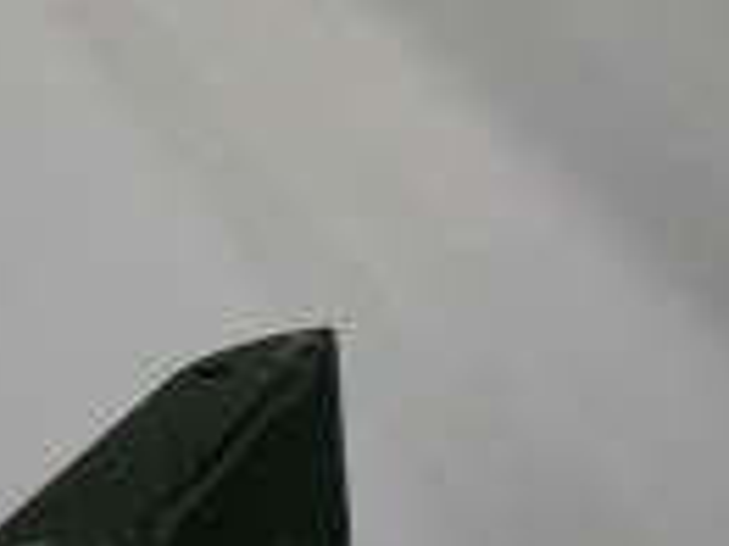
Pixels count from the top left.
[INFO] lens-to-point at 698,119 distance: 8 inches
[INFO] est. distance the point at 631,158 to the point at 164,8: 4 inches
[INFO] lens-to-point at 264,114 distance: 9 inches
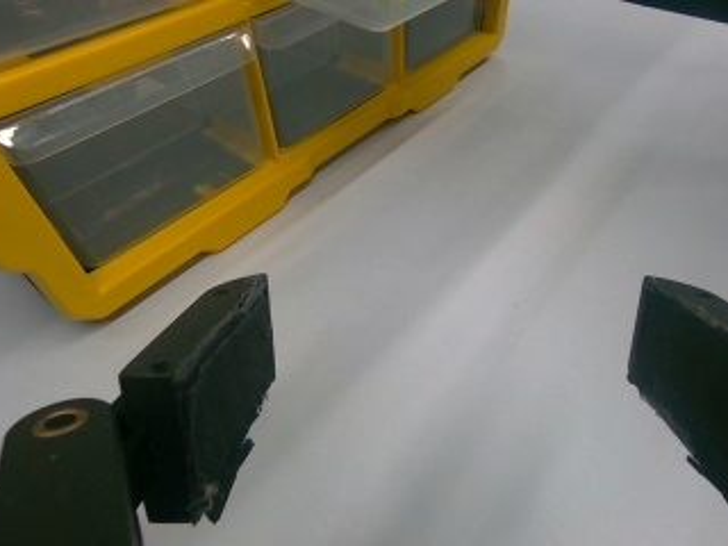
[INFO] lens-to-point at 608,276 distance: 10 inches
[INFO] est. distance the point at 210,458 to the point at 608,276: 10 inches
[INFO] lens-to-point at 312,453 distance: 8 inches
